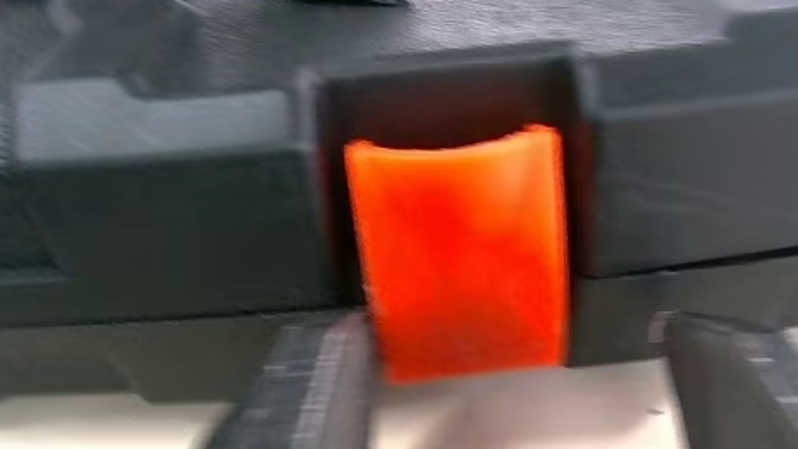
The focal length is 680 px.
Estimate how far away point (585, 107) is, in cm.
8.9
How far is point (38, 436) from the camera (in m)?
0.123
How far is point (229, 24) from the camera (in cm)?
10.8
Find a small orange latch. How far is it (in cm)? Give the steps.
Pixel: (460, 226)
Opposite edges: (363, 263), (566, 245)
Span in the image = sqrt((566 - 363)^2 + (263 - 245)^2) = 204 px
Physical span ≈ 2.9 cm
Depth = focal length * physical span / span in the image = 680 * 2.9 / 204 = 9.7 cm
